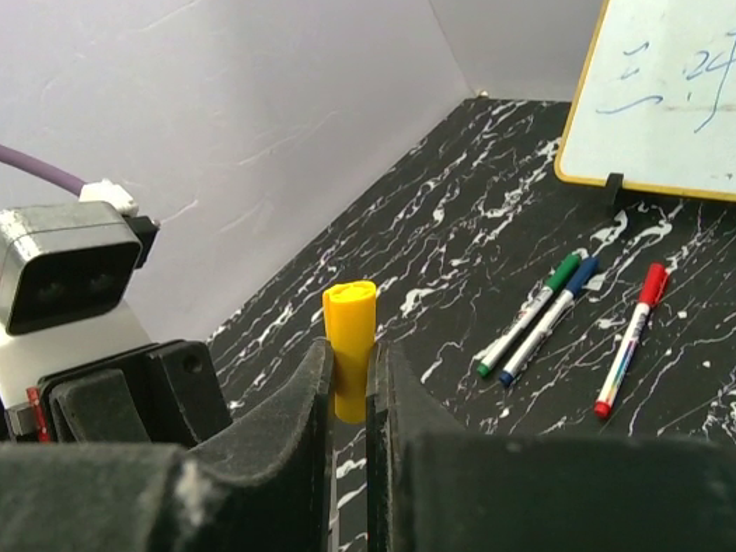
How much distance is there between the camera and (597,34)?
1.806 feet

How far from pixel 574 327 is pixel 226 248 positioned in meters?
0.487

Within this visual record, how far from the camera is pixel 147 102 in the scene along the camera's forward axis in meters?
0.669

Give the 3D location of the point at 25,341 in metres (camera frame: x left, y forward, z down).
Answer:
(0.121, 0.197, 0.023)

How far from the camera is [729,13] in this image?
0.454 m

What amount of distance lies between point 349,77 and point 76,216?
2.144 ft

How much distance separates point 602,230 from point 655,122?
0.105 metres

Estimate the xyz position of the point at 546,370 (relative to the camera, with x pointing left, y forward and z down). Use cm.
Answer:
(-14.2, 43.4, 7.6)

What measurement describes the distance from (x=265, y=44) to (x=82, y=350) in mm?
604

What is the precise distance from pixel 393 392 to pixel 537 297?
1.337ft

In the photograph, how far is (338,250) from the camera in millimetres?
738

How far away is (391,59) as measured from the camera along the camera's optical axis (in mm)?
813

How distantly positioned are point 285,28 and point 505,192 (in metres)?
0.360

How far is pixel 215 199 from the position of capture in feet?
2.423

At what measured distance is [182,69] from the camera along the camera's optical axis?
0.677 m

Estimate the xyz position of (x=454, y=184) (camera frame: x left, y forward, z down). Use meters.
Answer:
(-0.111, 0.703, -0.117)

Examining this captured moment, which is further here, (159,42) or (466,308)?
(159,42)

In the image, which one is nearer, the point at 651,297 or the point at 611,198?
the point at 651,297

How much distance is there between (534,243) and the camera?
54.7 centimetres

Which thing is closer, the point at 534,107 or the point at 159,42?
the point at 159,42

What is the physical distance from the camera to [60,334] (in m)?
0.206

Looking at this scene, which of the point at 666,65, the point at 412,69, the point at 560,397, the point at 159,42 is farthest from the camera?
the point at 412,69

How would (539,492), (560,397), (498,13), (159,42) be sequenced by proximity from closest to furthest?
1. (539,492)
2. (560,397)
3. (159,42)
4. (498,13)
